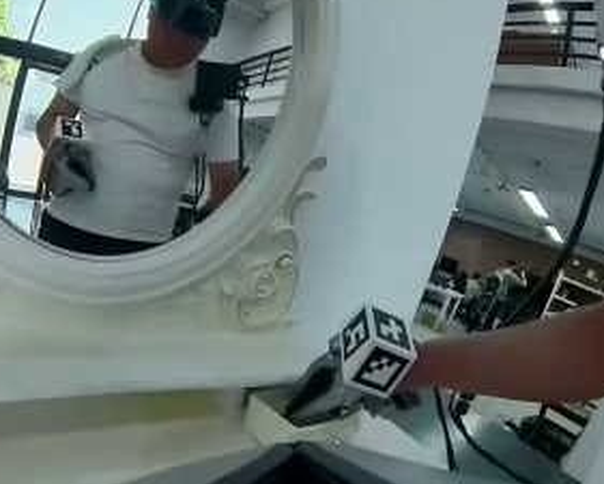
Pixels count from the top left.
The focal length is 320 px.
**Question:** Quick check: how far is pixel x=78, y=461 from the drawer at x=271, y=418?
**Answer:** ~252 mm

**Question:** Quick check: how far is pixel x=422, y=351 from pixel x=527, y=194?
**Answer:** ~4945 mm

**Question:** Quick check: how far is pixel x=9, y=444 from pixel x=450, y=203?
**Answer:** ~1209 mm

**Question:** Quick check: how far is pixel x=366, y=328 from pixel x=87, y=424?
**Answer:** ~377 mm

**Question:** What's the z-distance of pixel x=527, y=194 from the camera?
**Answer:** ~4167 mm

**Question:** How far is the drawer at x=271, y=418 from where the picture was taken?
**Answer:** ~398 mm

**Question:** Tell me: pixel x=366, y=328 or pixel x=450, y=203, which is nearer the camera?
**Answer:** pixel x=366, y=328

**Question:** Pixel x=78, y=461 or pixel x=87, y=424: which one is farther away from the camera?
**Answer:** pixel x=87, y=424

